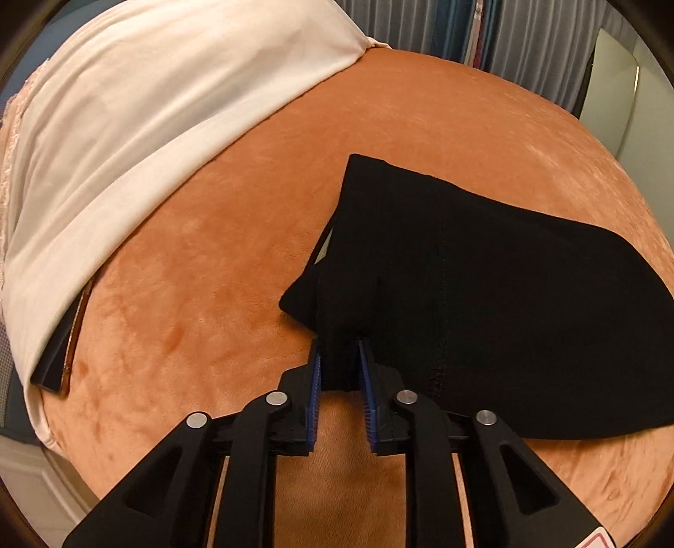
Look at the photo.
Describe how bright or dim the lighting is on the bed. The bed is lit moderately well by warm-looking indoor light.
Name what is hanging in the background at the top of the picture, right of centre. grey curtains
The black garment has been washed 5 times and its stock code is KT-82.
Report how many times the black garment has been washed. 5 times
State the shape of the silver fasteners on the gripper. round
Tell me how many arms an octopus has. An octopus has eight arms.
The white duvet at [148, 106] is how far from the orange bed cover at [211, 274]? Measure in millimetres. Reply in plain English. 295 mm
